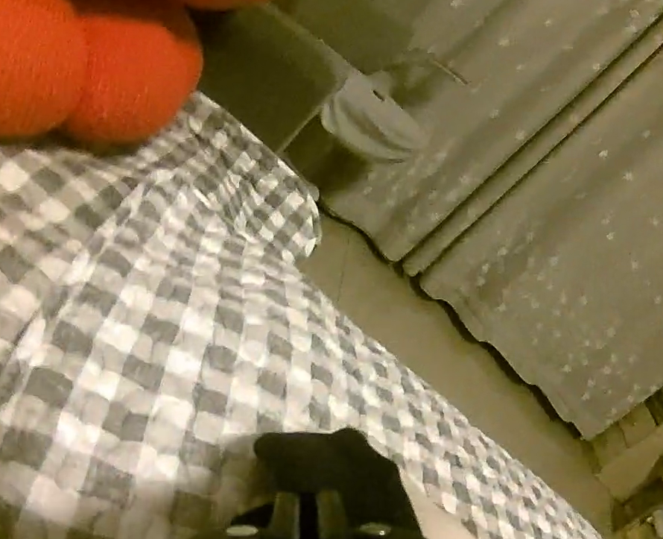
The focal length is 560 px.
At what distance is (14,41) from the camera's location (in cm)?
25.3

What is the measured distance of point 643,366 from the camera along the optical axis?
6.486 feet

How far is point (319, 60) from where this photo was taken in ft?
1.799

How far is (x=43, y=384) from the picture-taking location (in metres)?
0.185

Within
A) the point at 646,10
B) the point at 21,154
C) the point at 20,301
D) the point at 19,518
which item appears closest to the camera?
the point at 19,518

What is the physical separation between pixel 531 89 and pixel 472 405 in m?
1.016

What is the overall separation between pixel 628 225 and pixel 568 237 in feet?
0.775

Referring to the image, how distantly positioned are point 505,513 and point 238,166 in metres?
0.400

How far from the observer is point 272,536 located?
3.79 inches

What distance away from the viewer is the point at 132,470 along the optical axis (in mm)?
183

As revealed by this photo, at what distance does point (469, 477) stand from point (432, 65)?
1.473 m

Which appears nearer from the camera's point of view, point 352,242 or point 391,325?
point 391,325

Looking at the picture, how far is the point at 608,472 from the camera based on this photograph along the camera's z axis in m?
2.010

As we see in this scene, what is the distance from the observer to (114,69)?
31.9 centimetres

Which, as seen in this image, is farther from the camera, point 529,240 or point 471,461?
point 529,240

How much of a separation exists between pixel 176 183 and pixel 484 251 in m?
1.596

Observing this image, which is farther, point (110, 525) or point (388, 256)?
point (388, 256)

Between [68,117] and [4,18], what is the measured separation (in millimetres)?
80

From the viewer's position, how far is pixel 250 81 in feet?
1.761

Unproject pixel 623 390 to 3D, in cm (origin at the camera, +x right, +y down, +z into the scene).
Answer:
(119.9, 44.3, 202.3)

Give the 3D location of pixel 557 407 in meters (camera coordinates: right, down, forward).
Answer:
(0.925, 0.527, 2.088)

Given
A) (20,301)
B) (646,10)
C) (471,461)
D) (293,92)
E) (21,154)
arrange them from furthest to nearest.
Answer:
(646,10) → (293,92) → (471,461) → (21,154) → (20,301)

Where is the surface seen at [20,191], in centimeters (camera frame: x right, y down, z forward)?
(-16.9, -5.0, 27.4)
